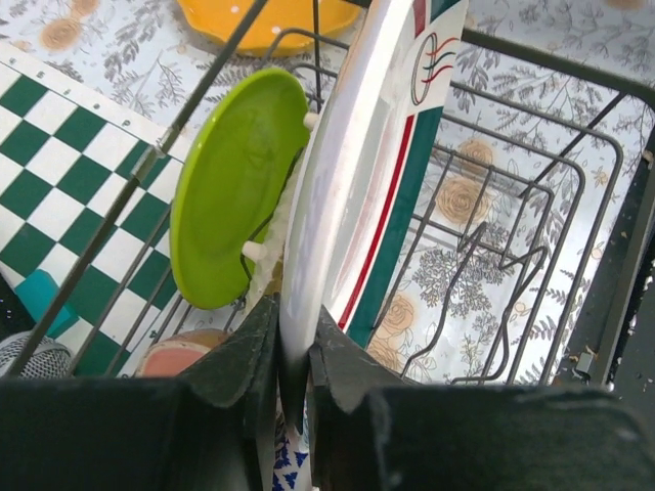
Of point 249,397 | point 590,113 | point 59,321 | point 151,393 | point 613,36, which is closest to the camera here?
point 151,393

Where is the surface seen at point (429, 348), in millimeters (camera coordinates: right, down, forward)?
(72, 73, 316)

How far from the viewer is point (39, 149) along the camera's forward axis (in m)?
0.372

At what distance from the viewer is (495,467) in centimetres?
3.1

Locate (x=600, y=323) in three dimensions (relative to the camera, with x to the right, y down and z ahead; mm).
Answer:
(194, 56, 324)

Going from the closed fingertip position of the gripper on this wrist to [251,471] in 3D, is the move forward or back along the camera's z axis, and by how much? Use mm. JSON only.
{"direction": "back", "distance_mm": 90}

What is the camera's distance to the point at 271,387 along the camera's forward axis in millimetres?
73

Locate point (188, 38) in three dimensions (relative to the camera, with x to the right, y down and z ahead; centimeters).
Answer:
(-13.2, -19.7, 41.0)

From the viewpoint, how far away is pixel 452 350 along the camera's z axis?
317 millimetres

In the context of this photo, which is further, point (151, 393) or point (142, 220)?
point (142, 220)

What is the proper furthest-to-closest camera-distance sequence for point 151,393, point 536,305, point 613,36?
point 613,36
point 536,305
point 151,393

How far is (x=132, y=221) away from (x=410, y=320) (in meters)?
0.233

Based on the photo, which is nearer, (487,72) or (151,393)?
(151,393)

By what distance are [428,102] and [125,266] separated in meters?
0.256

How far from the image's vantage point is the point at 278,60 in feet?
1.306

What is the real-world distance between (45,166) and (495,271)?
0.382 metres

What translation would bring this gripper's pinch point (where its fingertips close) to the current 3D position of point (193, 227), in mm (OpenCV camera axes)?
(-56, -29, 73)

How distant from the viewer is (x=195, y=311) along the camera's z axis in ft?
1.068

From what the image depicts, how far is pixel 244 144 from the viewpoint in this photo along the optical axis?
242mm

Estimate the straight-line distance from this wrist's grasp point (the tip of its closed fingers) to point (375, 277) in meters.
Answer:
0.091

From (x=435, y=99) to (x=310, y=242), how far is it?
150mm

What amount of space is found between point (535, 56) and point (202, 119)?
25.9 cm

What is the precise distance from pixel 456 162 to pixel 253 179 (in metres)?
0.184

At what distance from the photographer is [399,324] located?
1.058 ft

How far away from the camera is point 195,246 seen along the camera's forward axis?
23.0cm

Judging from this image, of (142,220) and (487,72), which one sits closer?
(142,220)

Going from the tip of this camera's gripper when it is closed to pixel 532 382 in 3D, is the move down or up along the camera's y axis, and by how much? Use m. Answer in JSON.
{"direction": "down", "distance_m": 0.074}
